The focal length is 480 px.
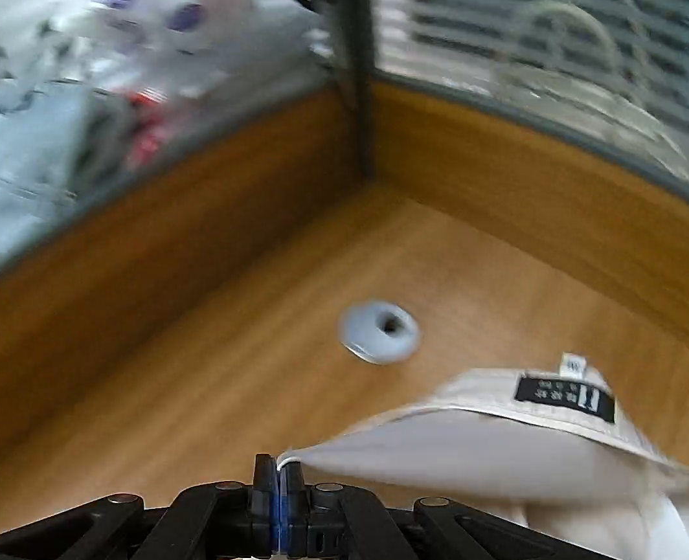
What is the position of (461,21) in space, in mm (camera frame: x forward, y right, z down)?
(324, 92, -196)

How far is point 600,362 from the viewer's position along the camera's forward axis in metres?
0.296

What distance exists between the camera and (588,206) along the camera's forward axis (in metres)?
0.330

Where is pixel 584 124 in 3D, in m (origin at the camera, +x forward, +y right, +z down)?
(0.307, 0.173, -0.115)

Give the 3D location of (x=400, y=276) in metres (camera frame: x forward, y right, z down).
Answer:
(0.359, 0.041, -0.003)

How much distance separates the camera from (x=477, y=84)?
1.145 ft

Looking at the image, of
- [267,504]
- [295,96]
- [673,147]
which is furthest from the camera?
[295,96]

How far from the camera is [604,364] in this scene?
0.969 ft

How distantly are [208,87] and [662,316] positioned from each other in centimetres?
37.3

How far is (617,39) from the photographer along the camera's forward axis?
0.834 ft

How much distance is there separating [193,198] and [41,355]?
155 millimetres

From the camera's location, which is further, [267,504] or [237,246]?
[237,246]

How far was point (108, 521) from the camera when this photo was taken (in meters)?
0.066

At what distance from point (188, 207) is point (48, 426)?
0.601 ft

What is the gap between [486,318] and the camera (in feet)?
1.070

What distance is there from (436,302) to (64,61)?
28.8 cm

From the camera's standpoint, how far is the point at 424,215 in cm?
41.5

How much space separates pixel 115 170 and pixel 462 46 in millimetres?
267

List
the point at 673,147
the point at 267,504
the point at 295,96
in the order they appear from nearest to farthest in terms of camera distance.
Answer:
the point at 267,504, the point at 673,147, the point at 295,96

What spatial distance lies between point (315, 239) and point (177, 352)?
14.7 cm

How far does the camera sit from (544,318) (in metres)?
0.325

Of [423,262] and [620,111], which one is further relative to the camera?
[423,262]

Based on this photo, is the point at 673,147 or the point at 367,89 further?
the point at 367,89
